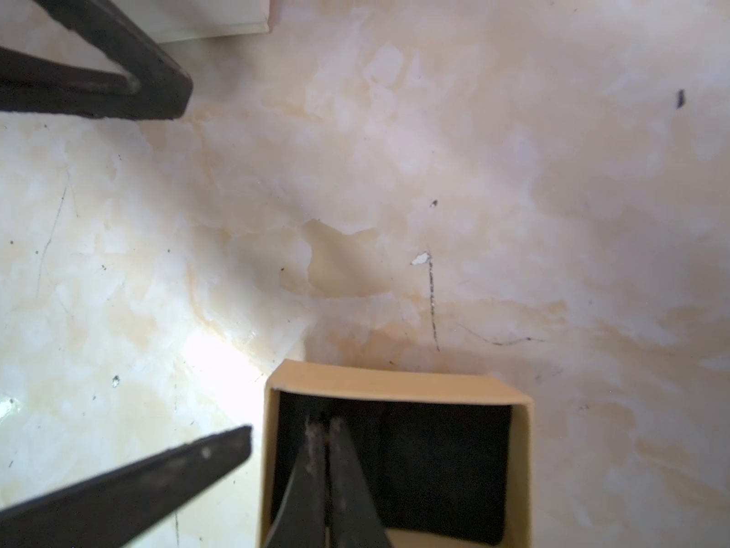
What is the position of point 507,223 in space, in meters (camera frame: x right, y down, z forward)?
(0.053, -0.018, 0.123)

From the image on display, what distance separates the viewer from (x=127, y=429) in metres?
0.128

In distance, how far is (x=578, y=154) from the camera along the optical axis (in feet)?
0.403

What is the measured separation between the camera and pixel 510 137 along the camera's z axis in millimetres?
125

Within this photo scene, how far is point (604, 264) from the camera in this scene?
120mm

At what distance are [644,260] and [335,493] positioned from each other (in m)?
0.125

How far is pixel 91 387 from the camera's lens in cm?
13.0

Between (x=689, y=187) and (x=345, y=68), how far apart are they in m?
0.133

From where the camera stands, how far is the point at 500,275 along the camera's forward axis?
0.122 metres

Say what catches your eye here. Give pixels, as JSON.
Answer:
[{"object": "tan box", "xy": [399, 382]}]

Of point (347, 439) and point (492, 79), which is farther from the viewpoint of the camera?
point (492, 79)

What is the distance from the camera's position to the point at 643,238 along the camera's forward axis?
0.393 feet

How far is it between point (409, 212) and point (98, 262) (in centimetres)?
14.8

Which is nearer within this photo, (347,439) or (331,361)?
(347,439)

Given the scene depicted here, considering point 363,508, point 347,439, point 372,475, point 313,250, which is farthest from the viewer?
point 313,250

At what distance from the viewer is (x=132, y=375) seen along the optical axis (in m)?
0.129

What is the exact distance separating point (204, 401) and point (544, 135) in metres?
0.170

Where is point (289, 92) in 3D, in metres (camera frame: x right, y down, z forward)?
(-0.034, -0.076, 0.132)
